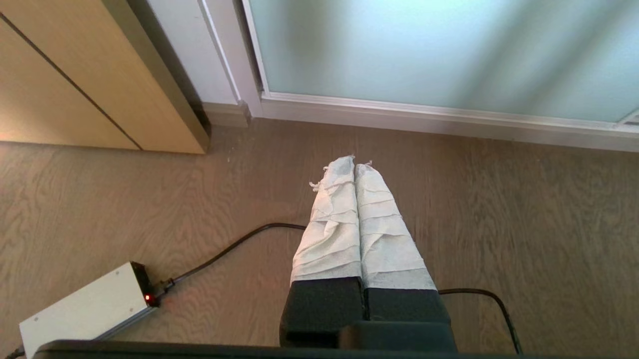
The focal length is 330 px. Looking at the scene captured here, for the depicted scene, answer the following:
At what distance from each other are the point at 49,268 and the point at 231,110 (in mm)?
517

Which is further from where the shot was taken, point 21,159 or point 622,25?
point 21,159

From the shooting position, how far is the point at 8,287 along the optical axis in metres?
0.660

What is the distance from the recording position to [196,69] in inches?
26.10

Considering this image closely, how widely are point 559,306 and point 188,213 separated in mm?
814

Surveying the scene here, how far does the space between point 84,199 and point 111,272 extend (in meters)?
0.225

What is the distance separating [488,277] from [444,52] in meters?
0.470

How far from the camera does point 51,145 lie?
2.596 ft

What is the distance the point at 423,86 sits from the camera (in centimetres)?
69.5

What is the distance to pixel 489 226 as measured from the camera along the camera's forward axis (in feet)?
2.392

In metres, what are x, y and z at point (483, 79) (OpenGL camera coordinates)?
(0.329, 0.212, -0.657)

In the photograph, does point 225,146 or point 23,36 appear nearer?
point 23,36

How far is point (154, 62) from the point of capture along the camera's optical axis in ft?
1.709

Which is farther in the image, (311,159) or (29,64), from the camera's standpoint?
(311,159)

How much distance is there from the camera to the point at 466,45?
0.587 metres

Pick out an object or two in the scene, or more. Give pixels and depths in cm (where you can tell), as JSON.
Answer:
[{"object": "white power box", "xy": [85, 309], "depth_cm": 59.7}, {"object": "sliding wardrobe door", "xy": [424, 55], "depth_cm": 61.8}, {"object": "black cable", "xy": [225, 252]}]

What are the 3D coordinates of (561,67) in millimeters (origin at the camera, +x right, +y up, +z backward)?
(455, 221, -610)

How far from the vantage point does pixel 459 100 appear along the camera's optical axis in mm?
727
